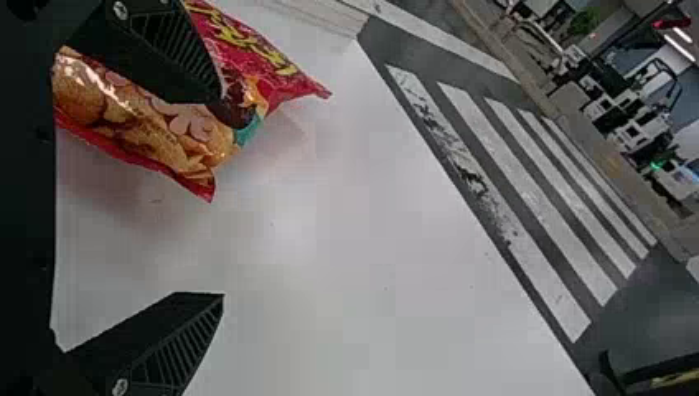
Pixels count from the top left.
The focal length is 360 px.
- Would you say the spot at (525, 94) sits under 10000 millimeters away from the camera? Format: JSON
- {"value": true}
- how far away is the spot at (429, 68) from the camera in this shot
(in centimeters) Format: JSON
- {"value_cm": 343.2}
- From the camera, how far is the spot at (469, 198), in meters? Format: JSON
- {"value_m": 2.260}
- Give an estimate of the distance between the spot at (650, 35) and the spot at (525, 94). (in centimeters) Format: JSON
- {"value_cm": 171.4}
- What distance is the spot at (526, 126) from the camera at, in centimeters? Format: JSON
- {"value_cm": 437.2}
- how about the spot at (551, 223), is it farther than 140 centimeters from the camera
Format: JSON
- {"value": true}
